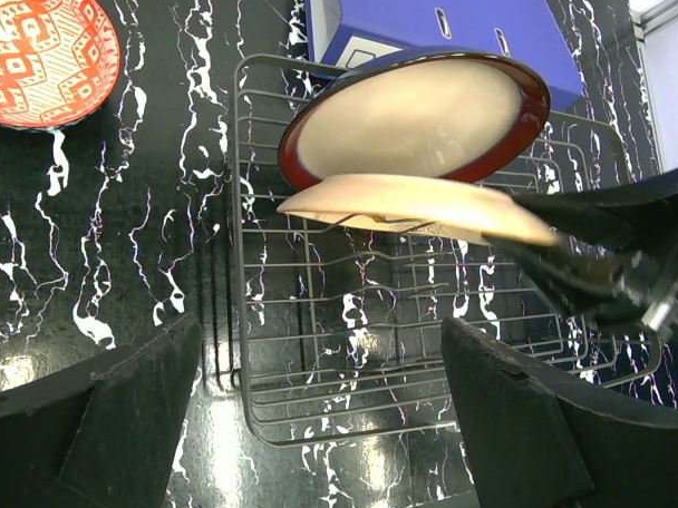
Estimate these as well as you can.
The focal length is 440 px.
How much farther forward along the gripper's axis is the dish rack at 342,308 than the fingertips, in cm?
15.3
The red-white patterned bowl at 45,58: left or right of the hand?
left
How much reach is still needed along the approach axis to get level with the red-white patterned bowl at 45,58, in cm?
24.5
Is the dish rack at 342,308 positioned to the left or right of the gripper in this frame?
right
